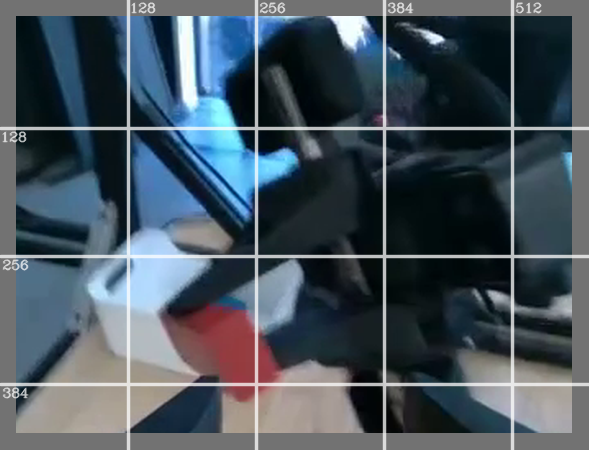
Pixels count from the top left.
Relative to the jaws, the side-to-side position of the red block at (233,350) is 1 inch left.
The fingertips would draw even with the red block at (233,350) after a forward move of 3 inches.
